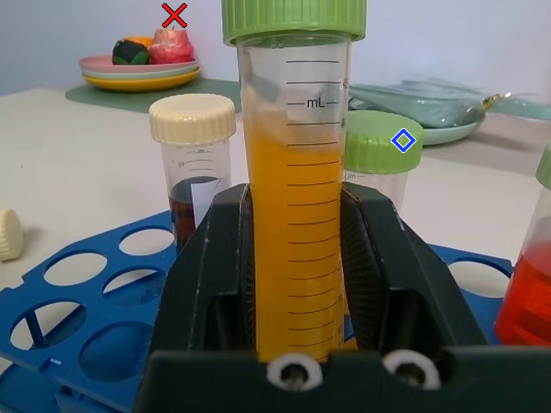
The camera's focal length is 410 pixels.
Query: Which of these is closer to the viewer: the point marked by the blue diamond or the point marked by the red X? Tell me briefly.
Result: The point marked by the blue diamond is closer to the camera.
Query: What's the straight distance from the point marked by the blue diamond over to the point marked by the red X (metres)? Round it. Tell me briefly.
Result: Best guess: 0.69 m.
